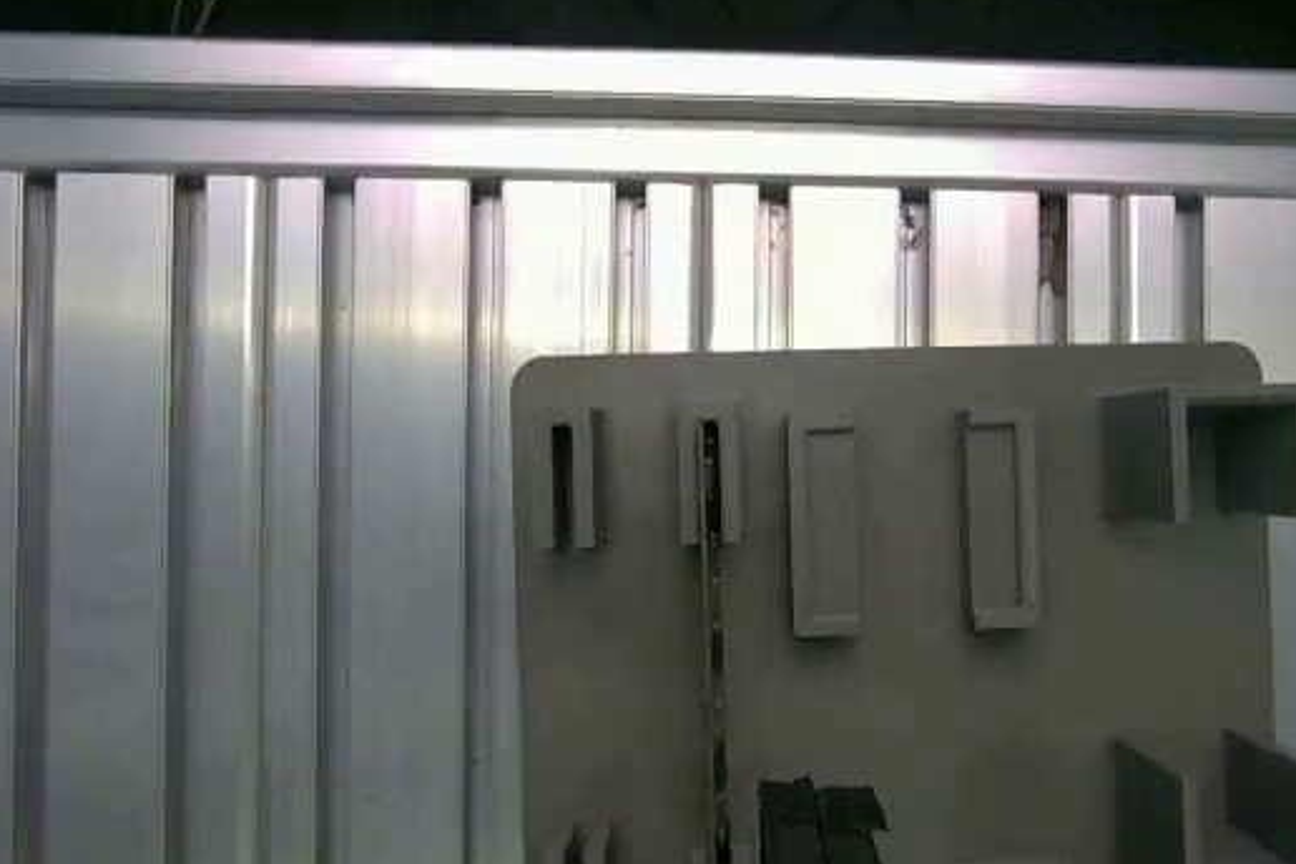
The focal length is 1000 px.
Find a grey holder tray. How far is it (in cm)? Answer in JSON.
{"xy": [995, 551], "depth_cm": 26.3}
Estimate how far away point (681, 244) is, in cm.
27.7
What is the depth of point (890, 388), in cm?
27.0
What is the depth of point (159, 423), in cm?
26.7
